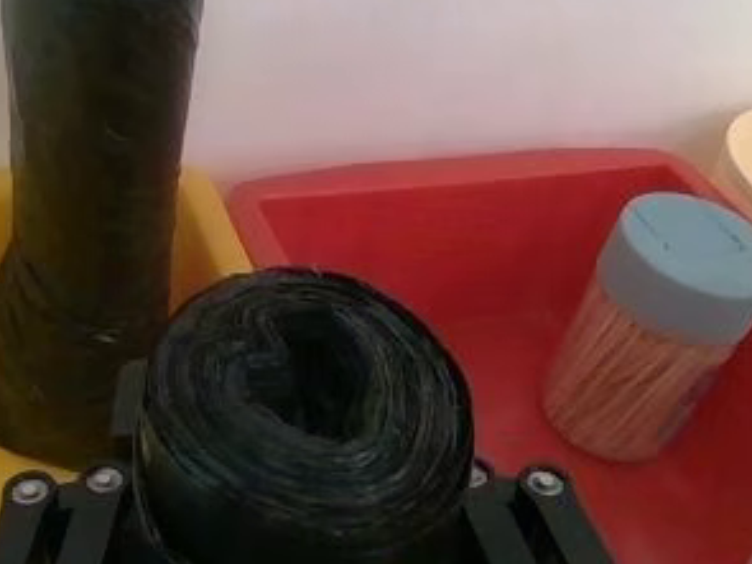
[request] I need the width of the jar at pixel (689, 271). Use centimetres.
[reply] 4.8 cm.
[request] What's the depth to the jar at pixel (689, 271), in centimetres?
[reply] 31.1 cm.
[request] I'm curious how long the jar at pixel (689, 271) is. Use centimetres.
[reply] 9.5 cm.
